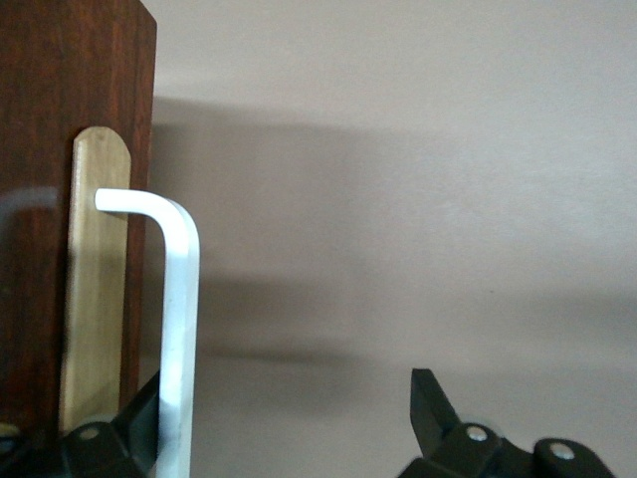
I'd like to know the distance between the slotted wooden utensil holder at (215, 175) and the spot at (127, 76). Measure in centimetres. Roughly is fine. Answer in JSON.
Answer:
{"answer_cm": null}
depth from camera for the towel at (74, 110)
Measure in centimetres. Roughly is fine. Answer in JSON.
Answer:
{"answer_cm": null}
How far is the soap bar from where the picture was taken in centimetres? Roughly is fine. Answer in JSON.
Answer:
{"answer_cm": null}
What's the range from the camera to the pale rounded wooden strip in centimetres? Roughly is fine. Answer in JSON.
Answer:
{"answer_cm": 14}
